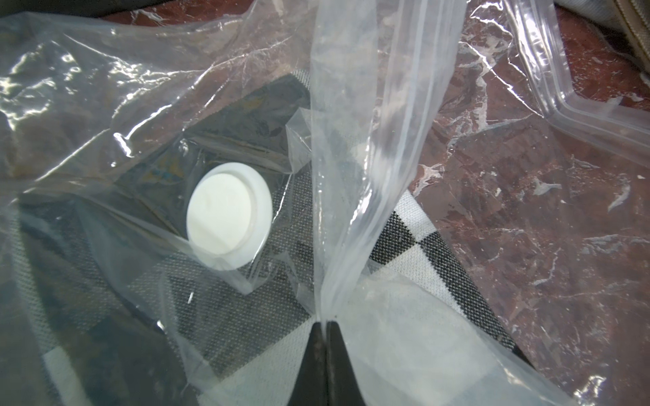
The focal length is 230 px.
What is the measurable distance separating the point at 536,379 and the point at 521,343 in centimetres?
1.8

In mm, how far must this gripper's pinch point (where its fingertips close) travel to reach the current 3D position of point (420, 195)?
129

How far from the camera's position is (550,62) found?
22.2cm

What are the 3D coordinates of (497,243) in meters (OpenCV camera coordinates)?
(0.133, 0.030, 0.173)

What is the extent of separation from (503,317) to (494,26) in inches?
10.36

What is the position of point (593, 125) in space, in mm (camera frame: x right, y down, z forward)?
(242, -64, 203)

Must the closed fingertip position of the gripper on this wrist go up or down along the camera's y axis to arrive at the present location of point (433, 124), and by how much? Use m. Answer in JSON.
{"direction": "up", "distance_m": 0.115}

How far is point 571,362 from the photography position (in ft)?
0.49

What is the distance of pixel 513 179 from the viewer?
0.19 meters

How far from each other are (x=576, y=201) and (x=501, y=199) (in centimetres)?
6.1

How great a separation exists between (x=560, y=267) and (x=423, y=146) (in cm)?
13.1

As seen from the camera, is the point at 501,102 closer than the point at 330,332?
No

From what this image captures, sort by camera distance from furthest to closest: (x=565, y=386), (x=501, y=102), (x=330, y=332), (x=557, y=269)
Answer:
1. (x=501, y=102)
2. (x=557, y=269)
3. (x=565, y=386)
4. (x=330, y=332)

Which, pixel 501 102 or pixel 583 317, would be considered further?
pixel 501 102

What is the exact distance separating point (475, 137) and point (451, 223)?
0.260ft

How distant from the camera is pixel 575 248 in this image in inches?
6.80

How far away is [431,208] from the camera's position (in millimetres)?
181

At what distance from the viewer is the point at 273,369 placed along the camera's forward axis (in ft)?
0.44

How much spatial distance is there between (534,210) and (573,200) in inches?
1.38

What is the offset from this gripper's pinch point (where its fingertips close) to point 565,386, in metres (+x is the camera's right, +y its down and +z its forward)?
(0.157, 0.063, 0.052)

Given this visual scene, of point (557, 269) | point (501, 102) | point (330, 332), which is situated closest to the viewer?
point (330, 332)

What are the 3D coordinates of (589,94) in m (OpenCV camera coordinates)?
(0.250, -0.095, 0.213)

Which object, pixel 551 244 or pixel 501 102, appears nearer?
pixel 551 244

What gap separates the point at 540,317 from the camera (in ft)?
0.52

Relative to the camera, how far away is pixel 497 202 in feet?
0.60

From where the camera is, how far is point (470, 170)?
19.0cm
